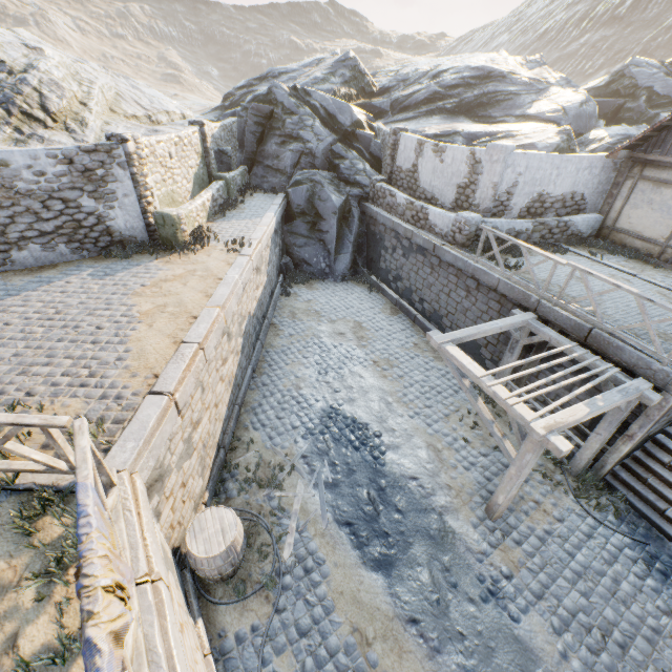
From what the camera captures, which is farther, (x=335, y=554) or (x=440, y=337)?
(x=440, y=337)

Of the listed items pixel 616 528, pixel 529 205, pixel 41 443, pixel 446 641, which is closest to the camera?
pixel 41 443

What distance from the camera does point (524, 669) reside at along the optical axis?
5578 mm

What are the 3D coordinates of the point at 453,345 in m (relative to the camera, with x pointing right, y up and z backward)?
(2.71, -0.23, -7.77)

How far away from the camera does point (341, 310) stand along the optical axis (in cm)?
1465

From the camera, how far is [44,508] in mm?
4117

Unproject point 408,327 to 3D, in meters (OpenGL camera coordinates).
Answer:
(2.99, 0.37, -13.77)

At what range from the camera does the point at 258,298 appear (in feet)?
39.3

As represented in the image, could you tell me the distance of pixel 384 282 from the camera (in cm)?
1591

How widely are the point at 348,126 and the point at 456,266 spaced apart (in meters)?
10.5

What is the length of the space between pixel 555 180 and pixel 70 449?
15.1 metres

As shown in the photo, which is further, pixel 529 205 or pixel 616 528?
pixel 529 205

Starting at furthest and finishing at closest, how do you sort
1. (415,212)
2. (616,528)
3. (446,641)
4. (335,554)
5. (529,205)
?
(415,212), (529,205), (616,528), (335,554), (446,641)

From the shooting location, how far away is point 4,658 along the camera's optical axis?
10.2 ft

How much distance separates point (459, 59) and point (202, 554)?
33.2 m

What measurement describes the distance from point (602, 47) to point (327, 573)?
10651 centimetres

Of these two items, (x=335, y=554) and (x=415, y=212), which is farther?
(x=415, y=212)

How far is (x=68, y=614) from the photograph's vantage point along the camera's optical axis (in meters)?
3.38

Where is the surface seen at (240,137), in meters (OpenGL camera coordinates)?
(-5.45, 11.41, -19.27)

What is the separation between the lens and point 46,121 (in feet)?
43.8

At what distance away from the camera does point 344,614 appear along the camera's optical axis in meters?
6.08

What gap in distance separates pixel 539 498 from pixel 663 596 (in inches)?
95.1

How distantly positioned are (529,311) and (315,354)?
22.6 feet
